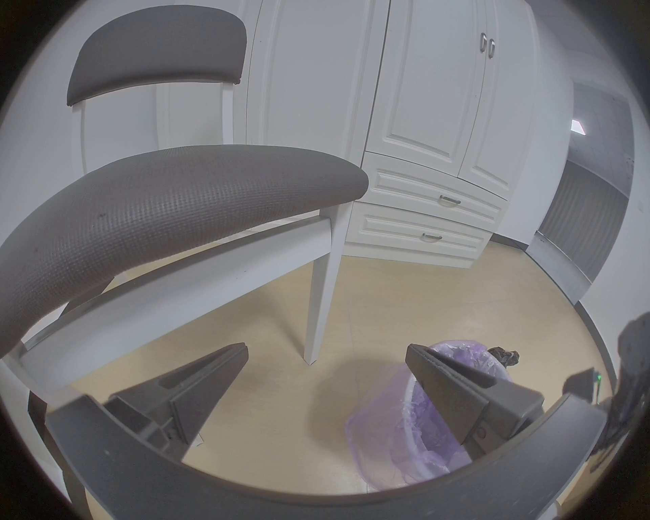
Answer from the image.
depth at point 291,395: 338 millimeters
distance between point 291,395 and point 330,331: 210 millimeters
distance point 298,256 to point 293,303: 428 millimeters
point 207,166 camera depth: 65 millimeters
